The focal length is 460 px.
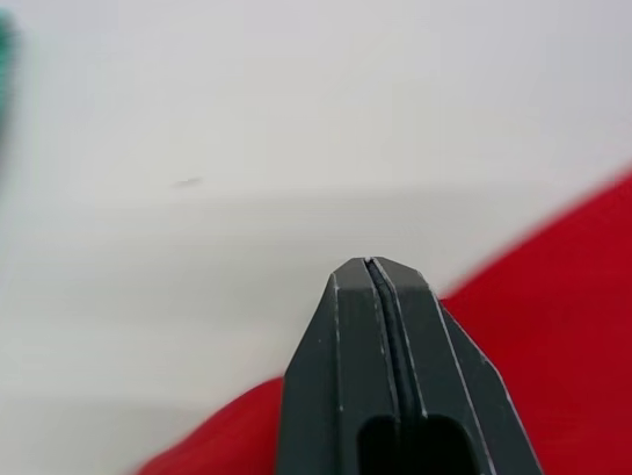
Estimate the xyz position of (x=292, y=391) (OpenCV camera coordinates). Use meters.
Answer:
(-0.003, 0.020, 0.060)

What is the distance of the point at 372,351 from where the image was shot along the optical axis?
0.06 metres

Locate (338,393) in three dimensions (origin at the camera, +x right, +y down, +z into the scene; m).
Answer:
(0.003, 0.020, 0.057)

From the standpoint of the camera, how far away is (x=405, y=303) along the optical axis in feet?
0.23

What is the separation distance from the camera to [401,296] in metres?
0.07

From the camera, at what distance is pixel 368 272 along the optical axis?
0.268 feet

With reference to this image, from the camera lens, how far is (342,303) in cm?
6.9

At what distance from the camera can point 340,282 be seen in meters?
0.07

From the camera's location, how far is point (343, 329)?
6.5 cm

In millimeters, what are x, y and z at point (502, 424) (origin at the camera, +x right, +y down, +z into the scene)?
(23, 23, 57)

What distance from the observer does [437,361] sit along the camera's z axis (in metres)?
0.06

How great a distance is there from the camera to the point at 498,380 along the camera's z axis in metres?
0.06
